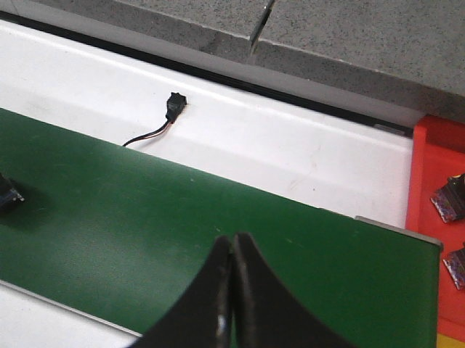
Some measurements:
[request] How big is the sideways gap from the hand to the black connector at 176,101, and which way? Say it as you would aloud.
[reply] left by seven centimetres
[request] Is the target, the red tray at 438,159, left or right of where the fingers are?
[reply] right
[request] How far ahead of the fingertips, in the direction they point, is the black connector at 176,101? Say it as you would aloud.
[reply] thirty-six centimetres
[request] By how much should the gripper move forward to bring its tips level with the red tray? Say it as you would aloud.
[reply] thirty-one centimetres
